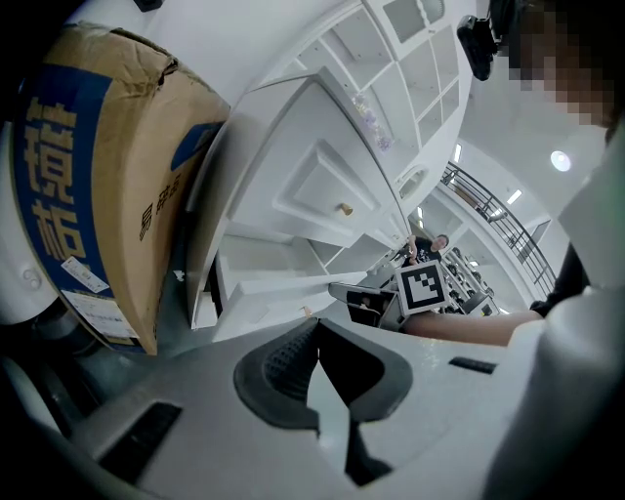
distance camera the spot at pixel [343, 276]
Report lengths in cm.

31.1

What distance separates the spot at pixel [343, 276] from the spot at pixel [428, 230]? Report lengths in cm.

475.1

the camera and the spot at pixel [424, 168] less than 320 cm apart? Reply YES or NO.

YES.

